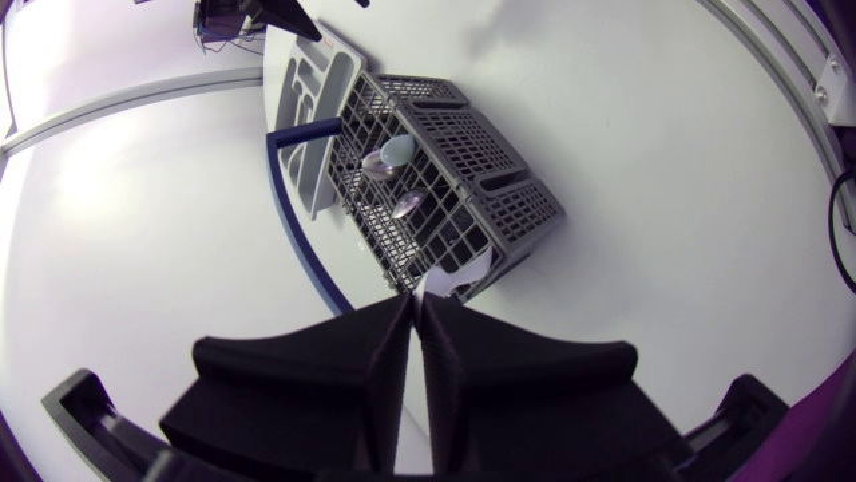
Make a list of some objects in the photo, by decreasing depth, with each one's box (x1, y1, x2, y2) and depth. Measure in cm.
metal spoon: [361, 150, 401, 181]; 24.4 cm
metal spoon: [392, 189, 427, 218]; 22.7 cm
gray cutlery basket: [328, 72, 564, 303]; 22.2 cm

